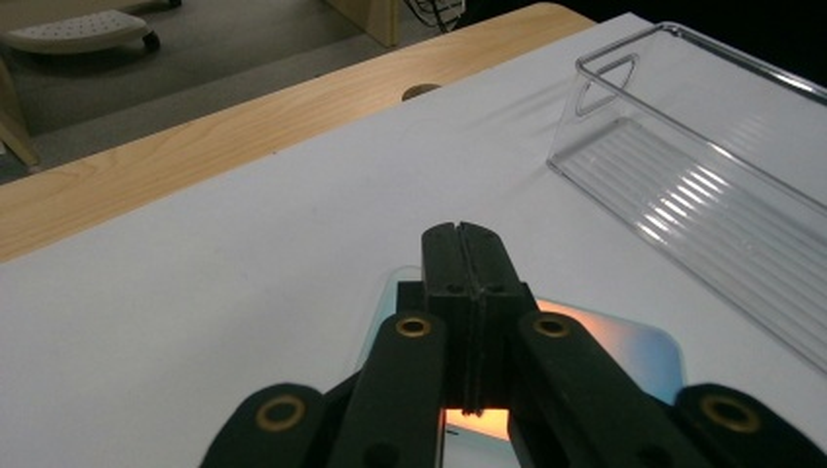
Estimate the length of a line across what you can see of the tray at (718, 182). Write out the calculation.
Actual size ≈ 12.1 cm
Edges: (671, 258), (803, 81)
Apparent size = sqrt((803 - 671)^2 + (258 - 81)^2) = 221 px
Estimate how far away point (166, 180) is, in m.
0.30
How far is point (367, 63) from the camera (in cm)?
39.8
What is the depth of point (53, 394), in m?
0.19
